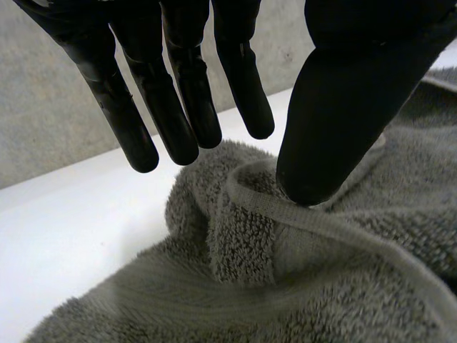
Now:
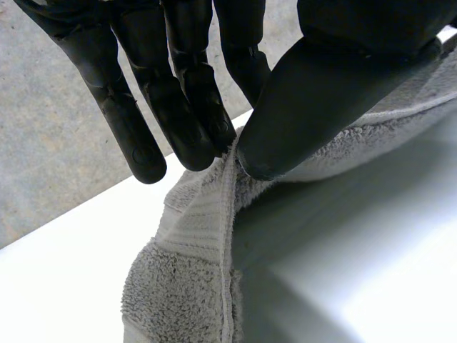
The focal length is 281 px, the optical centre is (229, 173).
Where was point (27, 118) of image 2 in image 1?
[16, 54]
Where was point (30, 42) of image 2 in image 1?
out of view
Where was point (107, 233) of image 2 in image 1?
[84, 210]
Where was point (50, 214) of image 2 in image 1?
[31, 171]
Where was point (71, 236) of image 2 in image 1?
[45, 203]
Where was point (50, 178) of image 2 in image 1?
[35, 130]
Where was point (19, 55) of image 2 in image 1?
out of view
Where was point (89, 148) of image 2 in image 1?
[86, 103]
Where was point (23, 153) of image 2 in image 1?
[6, 96]
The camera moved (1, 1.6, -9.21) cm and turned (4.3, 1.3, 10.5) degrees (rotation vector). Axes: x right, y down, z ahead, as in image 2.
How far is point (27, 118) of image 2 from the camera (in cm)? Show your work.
Match in image 1: (16, 54)
Lens distortion: small
Without the rotation = (16, 54) rotated by (-4.3, -1.3, -10.5) degrees = (-5, 117)
Disparity in x = -5 − 27 = -32 px
Pixels from centre = -5 − 229 = -234 px
Depth = (focal length × move right − pixels from centre × move ahead) / disparity = (281 × 1 − (-234) × (-9.21)) / (-32) = (281 − 2155.14) / (-32) = -1874.14 / (-32) = 58.6 cm
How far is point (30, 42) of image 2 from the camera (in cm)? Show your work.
Match in image 1: out of view, so can't triangulate
Depth ≈ 56.2 cm
